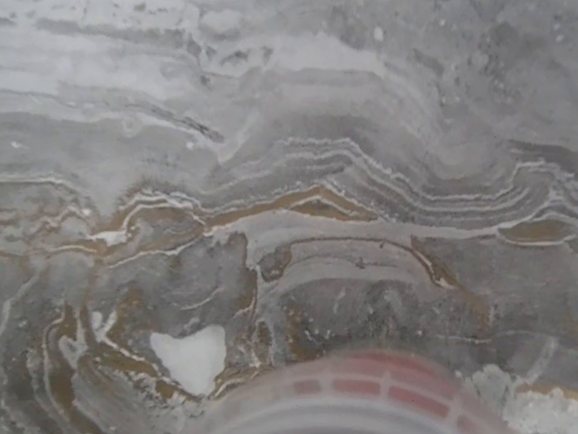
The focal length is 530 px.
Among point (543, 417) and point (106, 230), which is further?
point (106, 230)

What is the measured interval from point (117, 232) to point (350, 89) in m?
0.070

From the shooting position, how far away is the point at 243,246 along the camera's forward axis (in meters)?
0.140

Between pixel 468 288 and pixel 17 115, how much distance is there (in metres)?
0.125

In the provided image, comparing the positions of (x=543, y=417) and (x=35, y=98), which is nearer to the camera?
(x=543, y=417)

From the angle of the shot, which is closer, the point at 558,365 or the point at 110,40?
the point at 558,365

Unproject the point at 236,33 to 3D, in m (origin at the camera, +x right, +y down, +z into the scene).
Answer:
(-0.012, -0.040, 0.140)

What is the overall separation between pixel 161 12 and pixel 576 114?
0.103 meters

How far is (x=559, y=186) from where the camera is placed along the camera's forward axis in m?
0.121

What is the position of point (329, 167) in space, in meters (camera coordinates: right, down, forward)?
(0.011, -0.011, 0.134)

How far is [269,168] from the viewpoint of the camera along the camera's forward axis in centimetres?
13.8

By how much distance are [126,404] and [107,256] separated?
3.9 cm

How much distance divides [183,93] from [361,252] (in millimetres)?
58

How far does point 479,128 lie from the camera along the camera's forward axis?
0.413ft

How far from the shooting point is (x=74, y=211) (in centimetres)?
15.1

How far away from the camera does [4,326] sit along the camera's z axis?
0.157 metres

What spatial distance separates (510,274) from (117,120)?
0.348 feet

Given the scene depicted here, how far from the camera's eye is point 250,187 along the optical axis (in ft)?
0.457

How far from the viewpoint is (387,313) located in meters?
0.131

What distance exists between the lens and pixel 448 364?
0.417 ft

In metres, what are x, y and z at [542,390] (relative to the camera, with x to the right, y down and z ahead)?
(0.063, 0.040, 0.121)
